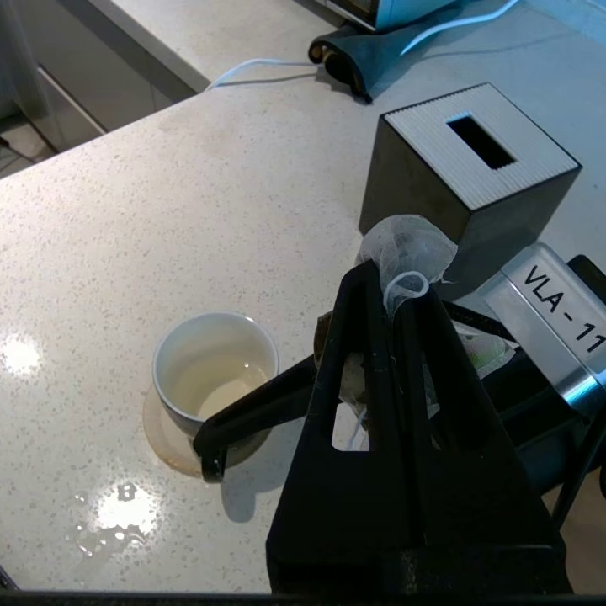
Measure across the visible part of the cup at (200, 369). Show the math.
Actual span ≈ 8.8 cm
Opposite edges: (160, 399), (259, 325)
Span in pixels = √((259 - 160)² + (399 - 325)²) = 124 px
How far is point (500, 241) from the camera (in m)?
0.50
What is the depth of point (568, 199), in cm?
67.2
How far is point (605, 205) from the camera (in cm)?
67.5
